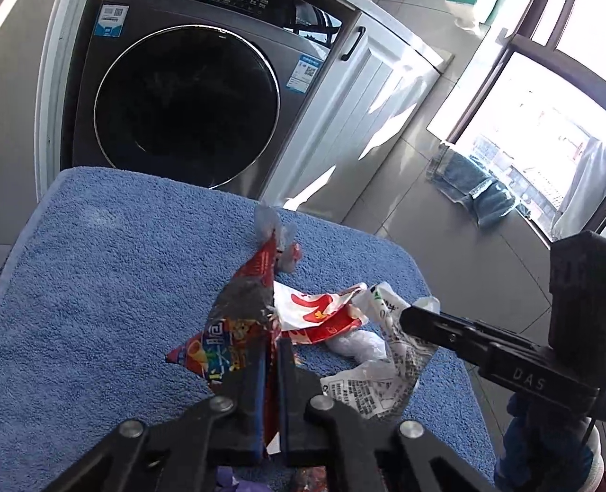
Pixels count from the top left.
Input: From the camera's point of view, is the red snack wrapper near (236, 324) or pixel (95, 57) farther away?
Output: pixel (95, 57)
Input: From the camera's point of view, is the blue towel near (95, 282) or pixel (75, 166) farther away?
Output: pixel (75, 166)
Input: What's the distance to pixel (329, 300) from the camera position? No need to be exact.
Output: roughly 294 mm
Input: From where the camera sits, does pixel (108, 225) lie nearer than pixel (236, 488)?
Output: no
